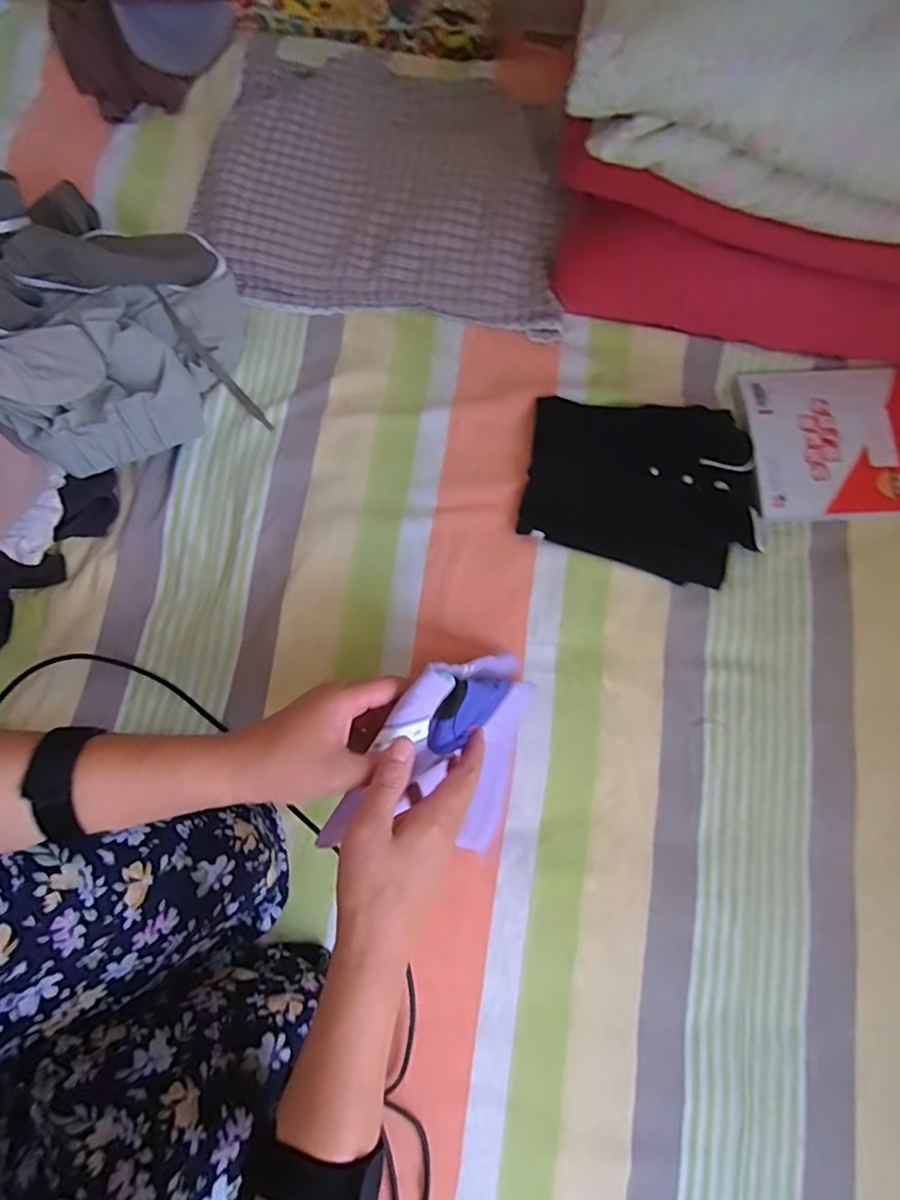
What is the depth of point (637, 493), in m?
0.557
